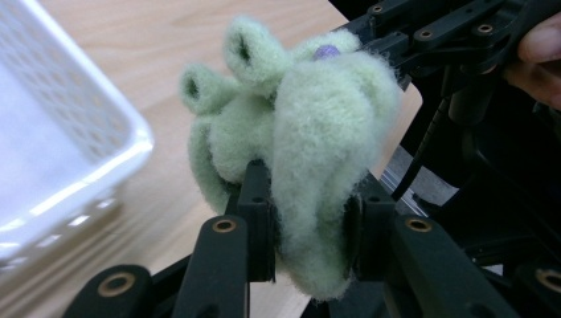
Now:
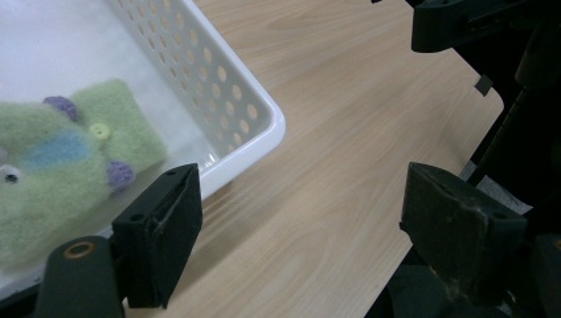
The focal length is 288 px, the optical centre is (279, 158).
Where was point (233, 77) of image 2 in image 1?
[90, 86]
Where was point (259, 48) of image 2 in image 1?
[160, 48]
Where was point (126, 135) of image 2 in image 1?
out of view
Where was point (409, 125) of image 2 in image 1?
hidden
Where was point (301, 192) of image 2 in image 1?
[209, 210]
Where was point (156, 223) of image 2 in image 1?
on the gripper
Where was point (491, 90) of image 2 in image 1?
[410, 85]
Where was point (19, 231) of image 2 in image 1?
out of view
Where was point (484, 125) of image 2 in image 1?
[404, 120]
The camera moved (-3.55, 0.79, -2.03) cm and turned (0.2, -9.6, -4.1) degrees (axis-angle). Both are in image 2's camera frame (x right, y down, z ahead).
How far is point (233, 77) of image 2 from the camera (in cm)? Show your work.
Same point in image 1: (90, 86)
Lens distortion: small
With the camera's turn undone = (90, 86) rotated by (-0.2, 9.6, 4.1) degrees = (158, 83)
Parallax in x = 158 − 233 = -75 px
Pixels from centre = 158 − 279 = -121 px
Depth = (focal length × move right − pixels from centre × move ahead) / parallax = (288 × (-3.55) − (-121) × (-2.03)) / (-75) = (-1022.4 − 245.63) / (-75) = -1268.03 / (-75) = 16.9 cm
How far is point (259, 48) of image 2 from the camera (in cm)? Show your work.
Same point in image 1: (160, 48)
Lens distortion: small
With the camera's turn undone = (160, 48) rotated by (-0.2, 9.6, 4.1) degrees = (221, 48)
Parallax in x = 221 − 259 = -38 px
Pixels from centre = 221 − 279 = -58 px
Depth = (focal length × move right − pixels from centre × move ahead) / parallax = (288 × (-3.55) − (-58) × (-2.03)) / (-38) = (-1022.4 − 117.74) / (-38) = -1140.14 / (-38) = 30.0 cm
